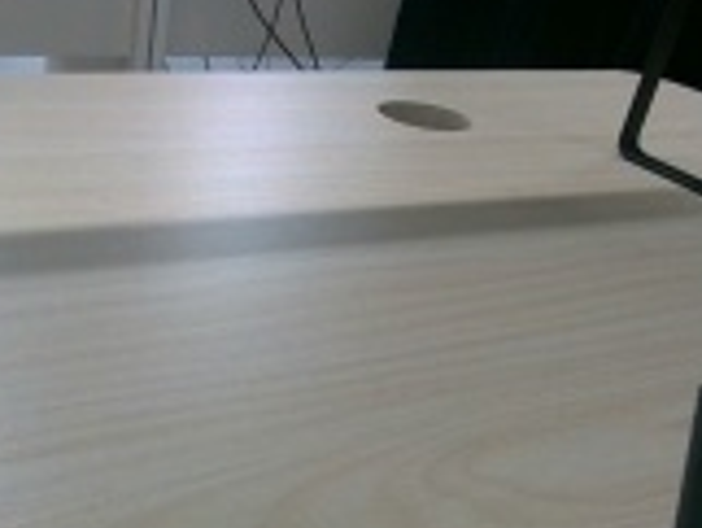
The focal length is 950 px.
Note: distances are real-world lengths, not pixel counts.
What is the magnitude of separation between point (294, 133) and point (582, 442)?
0.314 m

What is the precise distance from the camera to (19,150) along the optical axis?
0.461 m

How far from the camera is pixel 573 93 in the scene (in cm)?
81.6

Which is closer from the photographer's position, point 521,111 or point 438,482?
point 438,482

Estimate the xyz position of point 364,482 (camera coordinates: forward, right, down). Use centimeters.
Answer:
(27.0, 0.3, 6.2)

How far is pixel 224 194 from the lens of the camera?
18.09 inches

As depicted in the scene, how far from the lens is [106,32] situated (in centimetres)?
175.0

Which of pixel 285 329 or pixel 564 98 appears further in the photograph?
pixel 564 98

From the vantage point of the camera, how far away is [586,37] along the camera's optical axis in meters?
1.587

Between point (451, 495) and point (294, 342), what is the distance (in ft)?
0.292

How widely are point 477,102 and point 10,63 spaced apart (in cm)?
120.9

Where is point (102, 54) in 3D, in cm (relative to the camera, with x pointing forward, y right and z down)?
(176.7, -46.7, -39.4)

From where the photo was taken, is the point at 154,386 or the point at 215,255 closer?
the point at 154,386

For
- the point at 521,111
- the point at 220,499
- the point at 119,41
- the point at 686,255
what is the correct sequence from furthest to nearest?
the point at 119,41 > the point at 521,111 > the point at 686,255 > the point at 220,499

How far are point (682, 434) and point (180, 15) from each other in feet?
5.110

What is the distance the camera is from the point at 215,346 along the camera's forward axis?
0.322m

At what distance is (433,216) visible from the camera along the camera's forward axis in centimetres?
48.9

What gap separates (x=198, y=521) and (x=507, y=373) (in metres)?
0.147

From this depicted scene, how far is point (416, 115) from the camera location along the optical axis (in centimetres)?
66.5

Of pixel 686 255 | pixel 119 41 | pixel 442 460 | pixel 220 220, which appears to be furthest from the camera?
pixel 119 41

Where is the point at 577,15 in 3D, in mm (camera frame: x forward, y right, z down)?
(1584, 336, -377)

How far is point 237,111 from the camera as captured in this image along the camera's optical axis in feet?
1.956

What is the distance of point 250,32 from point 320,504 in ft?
5.456
